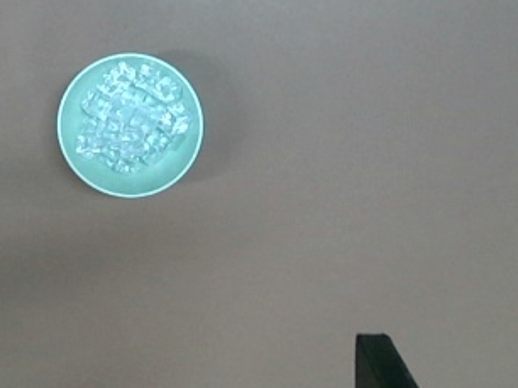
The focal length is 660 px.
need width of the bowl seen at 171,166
135 millimetres

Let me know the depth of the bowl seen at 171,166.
625 millimetres

